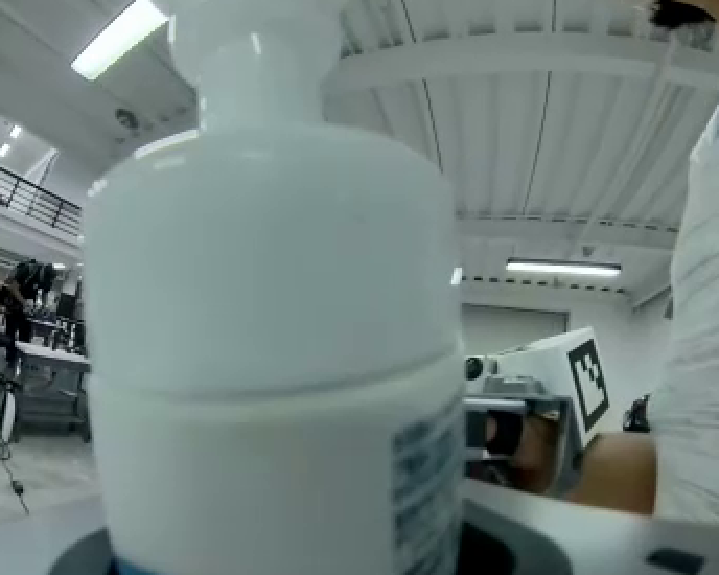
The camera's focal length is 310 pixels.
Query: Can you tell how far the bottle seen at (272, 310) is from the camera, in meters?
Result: 0.05
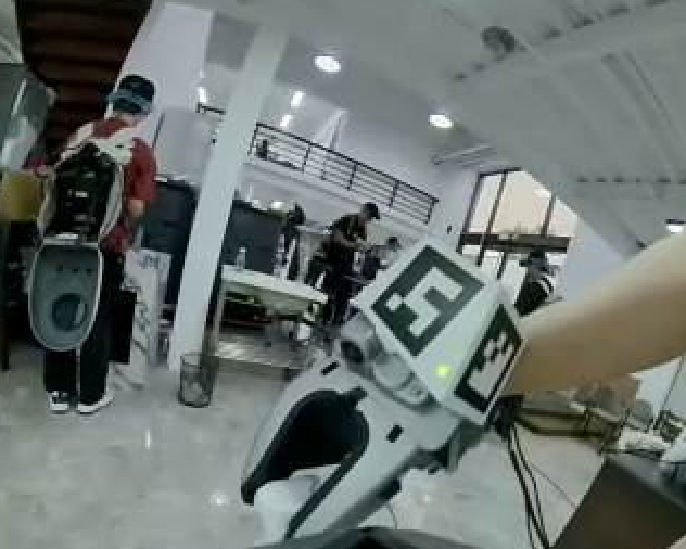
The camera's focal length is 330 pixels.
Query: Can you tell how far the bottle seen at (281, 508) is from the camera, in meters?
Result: 0.16
